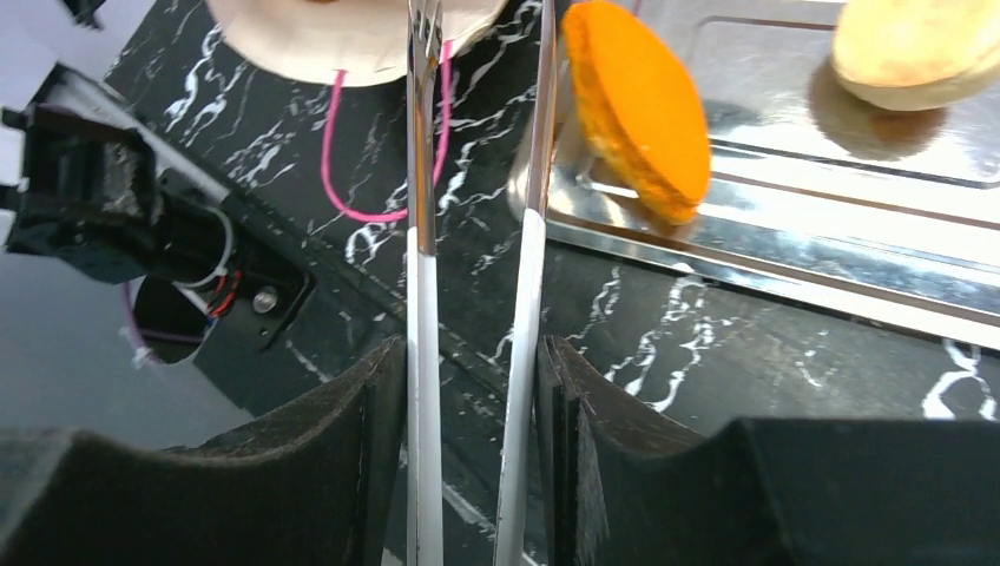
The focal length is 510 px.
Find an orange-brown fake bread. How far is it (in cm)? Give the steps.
Position in the image: (640, 111)
Edge pixels: (584, 128), (696, 91)
Size in pixels = sqrt((696 - 584)**2 + (128 - 91)**2) = 118 px
Physical size ~ 6.8 cm
Depth = focal length * physical size / size in pixels = 510 * 6.8 / 118 = 29.4 cm
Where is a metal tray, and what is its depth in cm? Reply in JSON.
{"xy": [844, 223], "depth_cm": 28.1}
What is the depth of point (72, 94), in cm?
52.5
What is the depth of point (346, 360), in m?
0.359
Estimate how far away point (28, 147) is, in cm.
26.9
